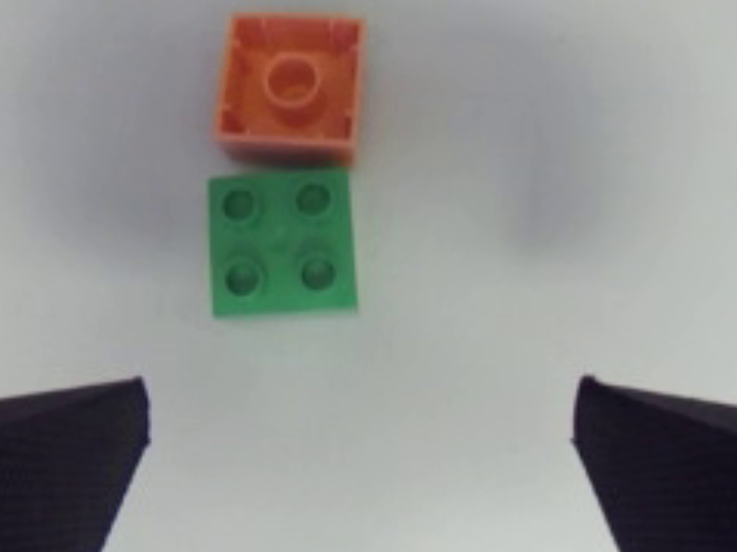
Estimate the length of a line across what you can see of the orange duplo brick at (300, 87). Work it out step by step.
Physical span ≈ 3.2 cm
Edges: (221, 84), (360, 91)
Span in pixels = √((360 − 221)² + (91 − 84)²) = 139 px
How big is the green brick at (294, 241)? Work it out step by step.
Physical span ≈ 3.0 cm
Edges: (212, 247), (351, 237)
Span in pixels = √((351 − 212)² + (247 − 237)²) = 139 px
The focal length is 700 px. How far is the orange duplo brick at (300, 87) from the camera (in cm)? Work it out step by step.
Depth = focal length × physical span ÷ span in pixels = 700 × 3.2 ÷ 139 = 16.1 cm
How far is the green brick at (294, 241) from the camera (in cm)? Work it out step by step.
Depth = focal length × physical span ÷ span in pixels = 700 × 3.0 ÷ 139 = 15.1 cm
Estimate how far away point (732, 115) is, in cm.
17.7
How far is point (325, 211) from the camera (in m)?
0.150
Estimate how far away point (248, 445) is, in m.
0.161
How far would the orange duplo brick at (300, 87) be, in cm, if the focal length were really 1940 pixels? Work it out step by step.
Depth = focal length × physical span ÷ span in pixels = 1940 × 3.2 ÷ 139 = 44.7 cm
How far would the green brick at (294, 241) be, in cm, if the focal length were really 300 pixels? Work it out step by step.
Depth = focal length × physical span ÷ span in pixels = 300 × 3.0 ÷ 139 = 6.5 cm
